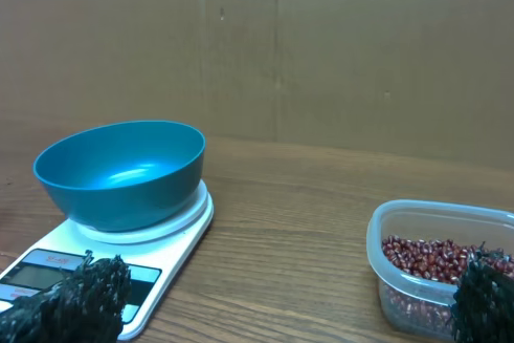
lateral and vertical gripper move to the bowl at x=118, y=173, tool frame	8.9 inches left, 5.1 inches down
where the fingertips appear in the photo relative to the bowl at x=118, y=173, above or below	below
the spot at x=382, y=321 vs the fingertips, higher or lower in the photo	lower
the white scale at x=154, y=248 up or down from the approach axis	down
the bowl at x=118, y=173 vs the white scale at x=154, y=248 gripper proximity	the white scale
